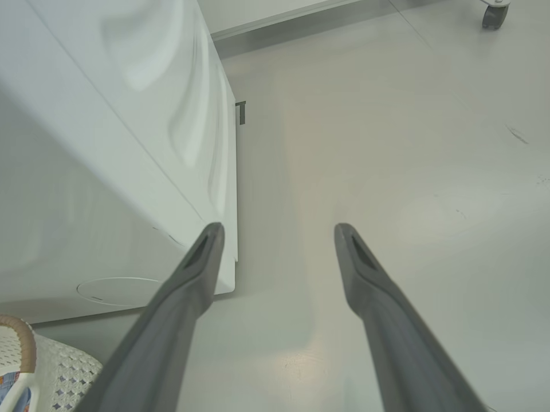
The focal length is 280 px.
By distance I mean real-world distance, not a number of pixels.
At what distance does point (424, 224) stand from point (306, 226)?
157mm

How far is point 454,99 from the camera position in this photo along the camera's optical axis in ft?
1.73

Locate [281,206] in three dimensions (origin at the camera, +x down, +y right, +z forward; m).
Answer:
(0.000, 0.008, 0.454)

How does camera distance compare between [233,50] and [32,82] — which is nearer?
[32,82]

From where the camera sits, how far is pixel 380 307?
0.239ft

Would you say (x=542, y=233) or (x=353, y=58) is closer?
(x=542, y=233)

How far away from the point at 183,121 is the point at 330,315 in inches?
10.89

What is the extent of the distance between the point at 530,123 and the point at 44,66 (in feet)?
2.00

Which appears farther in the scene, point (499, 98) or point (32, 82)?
point (499, 98)

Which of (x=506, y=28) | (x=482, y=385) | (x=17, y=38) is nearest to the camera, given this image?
(x=17, y=38)

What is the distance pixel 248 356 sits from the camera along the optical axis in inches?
12.55

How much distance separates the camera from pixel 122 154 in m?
0.19

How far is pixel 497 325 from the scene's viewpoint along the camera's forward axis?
0.938ft

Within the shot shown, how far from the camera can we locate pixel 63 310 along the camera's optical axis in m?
0.32

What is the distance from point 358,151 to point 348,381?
353 mm

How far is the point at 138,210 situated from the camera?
0.20 metres

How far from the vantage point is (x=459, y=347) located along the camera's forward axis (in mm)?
280

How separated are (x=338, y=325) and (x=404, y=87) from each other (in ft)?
1.61

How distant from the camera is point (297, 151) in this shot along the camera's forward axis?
528 mm

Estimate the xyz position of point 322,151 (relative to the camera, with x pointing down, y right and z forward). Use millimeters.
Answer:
(-97, 83, 513)

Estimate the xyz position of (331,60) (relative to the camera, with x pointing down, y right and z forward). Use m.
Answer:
(-0.353, 0.134, 0.714)

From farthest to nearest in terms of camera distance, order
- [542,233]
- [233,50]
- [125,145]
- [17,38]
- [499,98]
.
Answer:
[233,50] → [499,98] → [542,233] → [125,145] → [17,38]

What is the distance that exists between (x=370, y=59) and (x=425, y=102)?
0.686 ft
